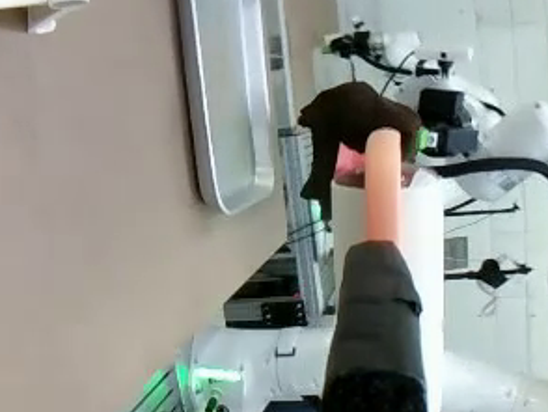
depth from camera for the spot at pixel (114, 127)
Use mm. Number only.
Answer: 620
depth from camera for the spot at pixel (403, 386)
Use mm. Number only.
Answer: 113
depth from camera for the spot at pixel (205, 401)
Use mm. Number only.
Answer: 1054
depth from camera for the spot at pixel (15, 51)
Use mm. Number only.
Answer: 473
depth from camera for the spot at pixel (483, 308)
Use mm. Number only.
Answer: 3741
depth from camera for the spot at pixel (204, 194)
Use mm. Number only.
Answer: 812
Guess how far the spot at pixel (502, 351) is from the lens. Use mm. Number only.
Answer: 3851
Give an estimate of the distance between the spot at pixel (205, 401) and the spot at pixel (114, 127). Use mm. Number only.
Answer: 582
